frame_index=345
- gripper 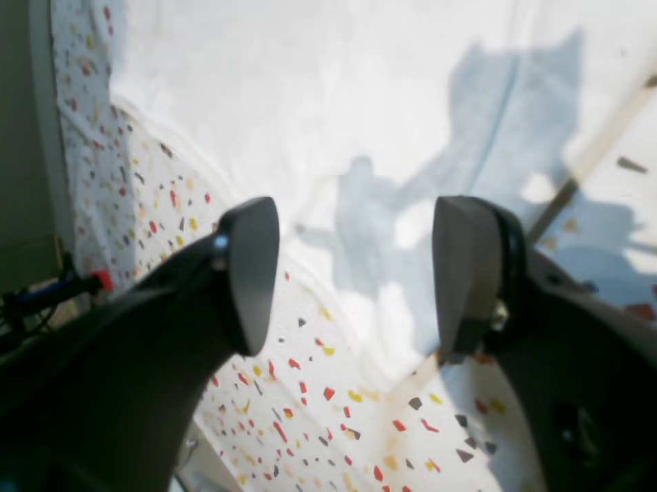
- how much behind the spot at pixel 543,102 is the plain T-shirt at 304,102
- approximately 0.081 m
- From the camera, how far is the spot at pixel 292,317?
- approximately 0.272 m
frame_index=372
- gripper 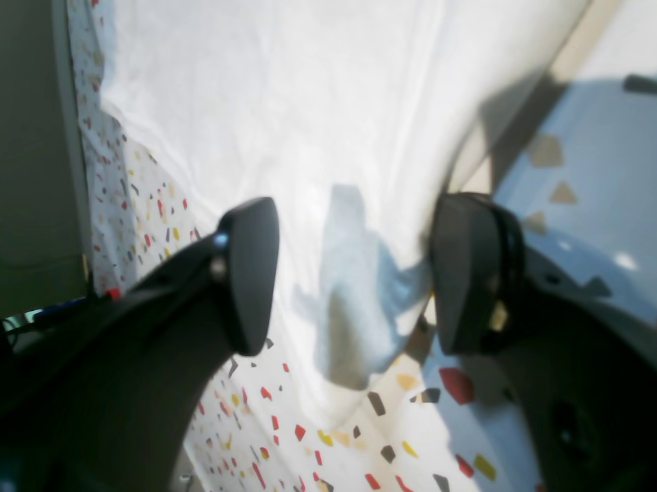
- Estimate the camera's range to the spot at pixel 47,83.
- approximately 0.518 m
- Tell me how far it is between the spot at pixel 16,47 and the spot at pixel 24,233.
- approximately 0.256 m
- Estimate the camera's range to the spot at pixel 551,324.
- approximately 0.068 m
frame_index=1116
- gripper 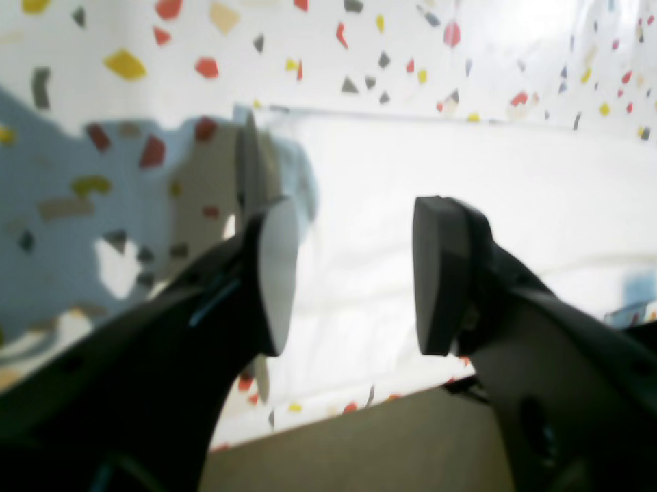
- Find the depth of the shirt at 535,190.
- approximately 0.249 m
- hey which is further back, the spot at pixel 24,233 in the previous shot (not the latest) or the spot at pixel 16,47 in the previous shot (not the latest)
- the spot at pixel 24,233 in the previous shot (not the latest)
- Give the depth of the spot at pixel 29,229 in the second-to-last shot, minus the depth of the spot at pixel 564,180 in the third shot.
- 0.334 m
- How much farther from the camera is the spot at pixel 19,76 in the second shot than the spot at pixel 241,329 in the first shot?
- 0.403 m
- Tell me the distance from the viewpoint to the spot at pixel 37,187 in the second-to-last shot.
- approximately 0.572 m
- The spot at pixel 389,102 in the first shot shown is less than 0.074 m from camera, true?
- no
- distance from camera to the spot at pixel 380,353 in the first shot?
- approximately 0.219 m
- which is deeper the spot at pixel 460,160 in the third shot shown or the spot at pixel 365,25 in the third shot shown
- the spot at pixel 460,160 in the third shot shown
